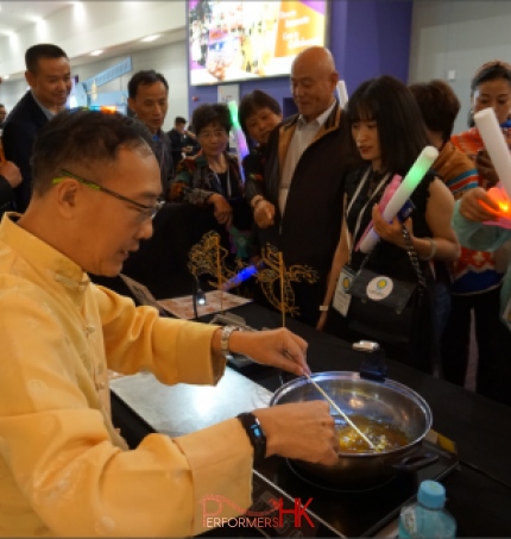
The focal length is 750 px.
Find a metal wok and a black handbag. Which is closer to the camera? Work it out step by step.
Metal wok: at (371, 408), depth ≈ 144.0 cm
Black handbag: at (386, 301), depth ≈ 174.6 cm
Depths: 144.0 < 174.6
Closer to the camera: metal wok
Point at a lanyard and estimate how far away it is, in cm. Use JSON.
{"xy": [365, 205], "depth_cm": 192.8}
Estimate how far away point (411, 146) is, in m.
1.847
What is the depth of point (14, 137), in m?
2.435
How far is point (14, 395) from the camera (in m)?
1.056
